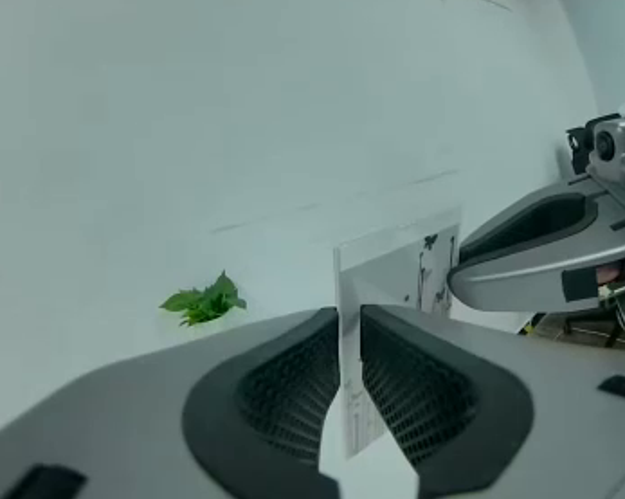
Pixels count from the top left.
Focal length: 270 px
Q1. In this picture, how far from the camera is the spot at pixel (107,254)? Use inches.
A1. ~25.8 inches.

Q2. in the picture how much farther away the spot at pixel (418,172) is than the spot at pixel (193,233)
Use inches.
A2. ~8.2 inches.

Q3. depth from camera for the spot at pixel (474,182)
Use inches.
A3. ~40.8 inches.

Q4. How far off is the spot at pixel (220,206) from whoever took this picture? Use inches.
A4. ~29.1 inches.

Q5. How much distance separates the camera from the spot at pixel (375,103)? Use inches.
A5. ~33.4 inches.

